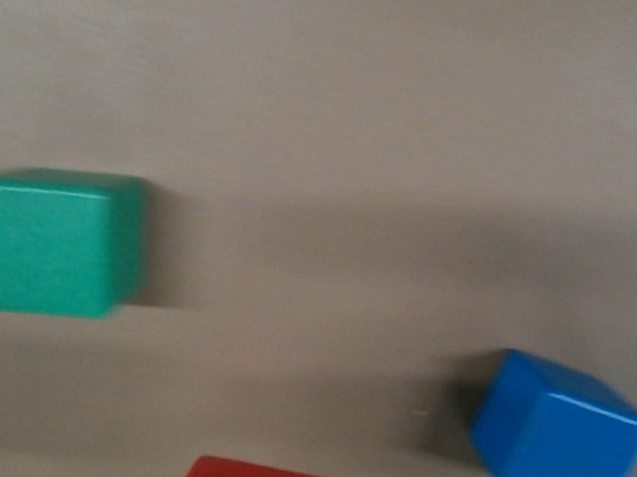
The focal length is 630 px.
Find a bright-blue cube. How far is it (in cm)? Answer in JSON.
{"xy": [560, 440], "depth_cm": 25.3}
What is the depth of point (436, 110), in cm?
26.4
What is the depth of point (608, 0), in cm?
25.5
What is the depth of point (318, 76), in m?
0.258
